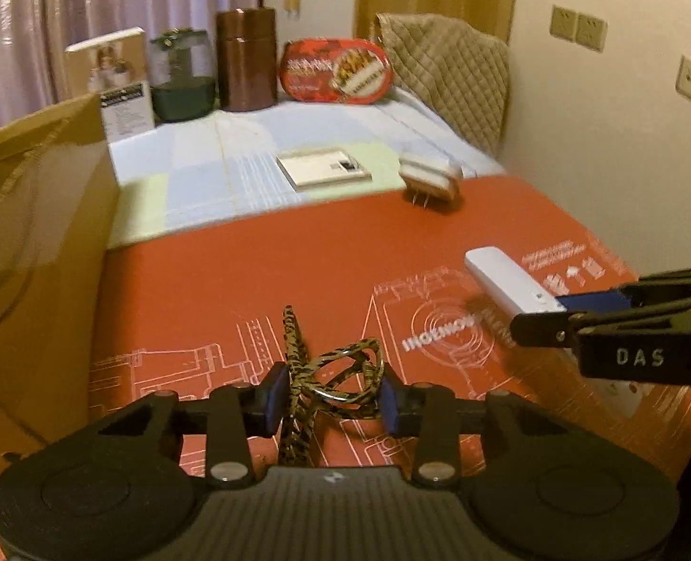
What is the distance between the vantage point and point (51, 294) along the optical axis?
0.15 m

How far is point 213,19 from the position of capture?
3.409ft

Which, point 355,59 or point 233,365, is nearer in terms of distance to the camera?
point 233,365

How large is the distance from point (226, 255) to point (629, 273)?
0.42 metres

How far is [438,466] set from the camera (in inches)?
2.42

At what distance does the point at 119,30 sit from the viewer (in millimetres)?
911

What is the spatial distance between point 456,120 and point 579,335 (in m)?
0.81

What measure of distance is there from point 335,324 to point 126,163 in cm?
39.4

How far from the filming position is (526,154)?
0.89 meters

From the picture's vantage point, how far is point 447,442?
0.07 metres

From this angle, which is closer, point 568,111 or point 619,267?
point 619,267

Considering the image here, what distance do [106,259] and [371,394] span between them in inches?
10.56

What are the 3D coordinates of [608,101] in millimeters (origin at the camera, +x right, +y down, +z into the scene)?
(638, -431, 597)

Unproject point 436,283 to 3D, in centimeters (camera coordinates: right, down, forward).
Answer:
(7.2, 0.2, 27.2)

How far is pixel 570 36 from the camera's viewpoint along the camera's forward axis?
1.977 ft

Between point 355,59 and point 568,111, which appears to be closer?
point 355,59

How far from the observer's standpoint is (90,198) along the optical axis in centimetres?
23.9

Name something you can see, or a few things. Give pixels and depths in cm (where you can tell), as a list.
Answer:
- red mat [248,276]: 26.3 cm
- tortoiseshell hair clip [333,369]
- remote [509,284]: 20.0 cm
- brown paper bag [24,248]
